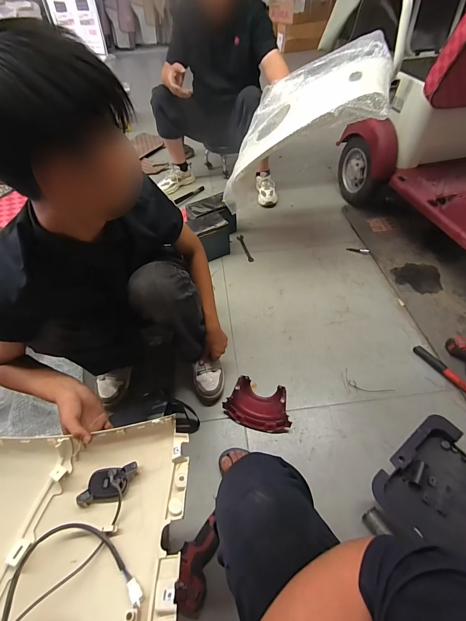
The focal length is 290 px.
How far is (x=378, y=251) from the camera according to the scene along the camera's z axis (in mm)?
1506

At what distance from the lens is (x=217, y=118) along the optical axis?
68.25 inches

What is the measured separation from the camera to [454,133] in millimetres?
1419

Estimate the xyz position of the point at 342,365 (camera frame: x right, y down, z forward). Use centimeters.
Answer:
(40.6, 20.1, 108.4)

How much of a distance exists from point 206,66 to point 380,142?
0.987 meters

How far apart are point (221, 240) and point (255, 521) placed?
1192mm

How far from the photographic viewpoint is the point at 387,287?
1330mm

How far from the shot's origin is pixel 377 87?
0.941 m

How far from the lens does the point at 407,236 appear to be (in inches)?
64.19

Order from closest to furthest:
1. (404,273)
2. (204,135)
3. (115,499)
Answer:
(115,499) < (404,273) < (204,135)

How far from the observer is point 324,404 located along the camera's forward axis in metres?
0.982

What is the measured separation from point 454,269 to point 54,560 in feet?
6.020

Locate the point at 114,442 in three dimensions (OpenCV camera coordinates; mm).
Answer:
(-226, 253, 562)

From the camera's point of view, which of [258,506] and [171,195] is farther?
[171,195]

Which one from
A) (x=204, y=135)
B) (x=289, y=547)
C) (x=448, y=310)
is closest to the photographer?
(x=289, y=547)

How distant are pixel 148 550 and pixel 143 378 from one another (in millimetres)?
623

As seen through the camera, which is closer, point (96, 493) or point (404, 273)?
point (96, 493)

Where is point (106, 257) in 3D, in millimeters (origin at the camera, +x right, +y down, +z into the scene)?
(-304, -126, 706)

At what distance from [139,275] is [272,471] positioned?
0.452 metres

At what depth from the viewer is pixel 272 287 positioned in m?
1.352

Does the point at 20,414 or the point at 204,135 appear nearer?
the point at 20,414

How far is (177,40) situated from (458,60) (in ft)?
4.193

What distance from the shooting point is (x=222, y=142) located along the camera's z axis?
1.819m
